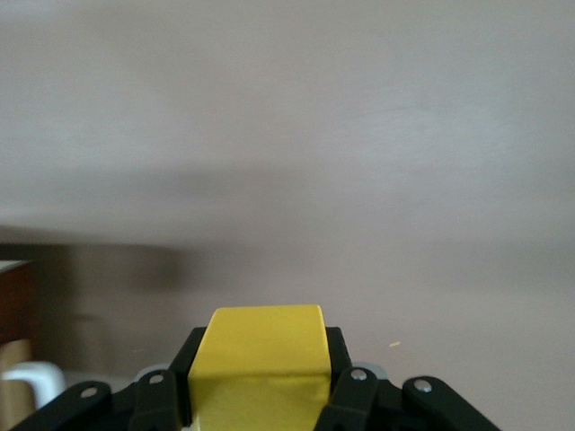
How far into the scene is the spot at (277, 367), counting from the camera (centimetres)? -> 12.0
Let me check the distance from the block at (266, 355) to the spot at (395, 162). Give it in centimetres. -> 29.7
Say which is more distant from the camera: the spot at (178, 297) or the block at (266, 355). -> spot at (178, 297)
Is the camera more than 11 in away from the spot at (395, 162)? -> Yes
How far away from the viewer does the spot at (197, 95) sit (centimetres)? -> 37.3
